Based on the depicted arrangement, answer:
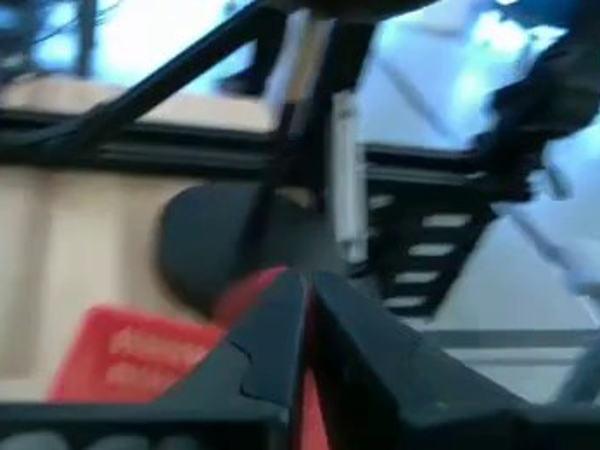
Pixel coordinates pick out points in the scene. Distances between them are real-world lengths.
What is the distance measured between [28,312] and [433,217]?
1.394ft

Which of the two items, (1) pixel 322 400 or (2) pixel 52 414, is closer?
(2) pixel 52 414

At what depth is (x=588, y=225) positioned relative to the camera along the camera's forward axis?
2546 millimetres

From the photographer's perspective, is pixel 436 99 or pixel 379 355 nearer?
pixel 379 355

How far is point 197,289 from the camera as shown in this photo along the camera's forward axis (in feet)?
1.240

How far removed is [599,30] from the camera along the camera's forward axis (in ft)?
1.770

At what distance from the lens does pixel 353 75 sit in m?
0.496

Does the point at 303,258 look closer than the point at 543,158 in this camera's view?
Yes

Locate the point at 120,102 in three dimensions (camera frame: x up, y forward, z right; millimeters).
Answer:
(106, 475, -157)

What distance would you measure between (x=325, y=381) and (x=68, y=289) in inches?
13.18

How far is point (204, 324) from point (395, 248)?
12.08 inches

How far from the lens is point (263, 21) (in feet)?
1.467

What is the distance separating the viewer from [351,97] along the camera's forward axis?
513 mm

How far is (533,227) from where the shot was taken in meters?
2.413

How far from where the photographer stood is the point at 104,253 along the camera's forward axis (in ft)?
1.378

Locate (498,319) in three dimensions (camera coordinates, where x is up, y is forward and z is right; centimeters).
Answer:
(-30.0, 185.4, 63.3)

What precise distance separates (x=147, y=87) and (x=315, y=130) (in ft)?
0.505
